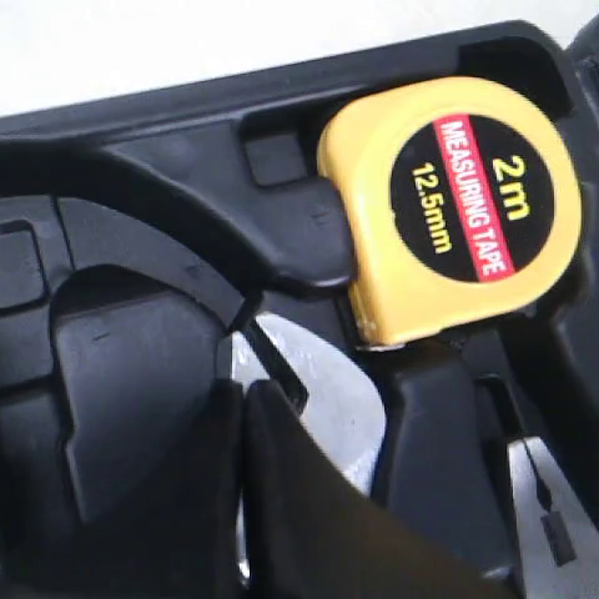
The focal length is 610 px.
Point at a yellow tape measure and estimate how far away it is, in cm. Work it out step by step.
Position in the image: (452, 175)
Endpoints: (424, 83), (483, 317)
Size in pixels = sqrt((483 - 424)^2 + (317 - 83)^2) = 241 px
Physical size: about 5.1 cm
Distance = focal length * physical size / size in pixels = 610 * 5.1 / 241 = 12.9 cm
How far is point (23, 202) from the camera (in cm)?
13.6
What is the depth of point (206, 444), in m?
0.089
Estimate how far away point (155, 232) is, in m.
0.140
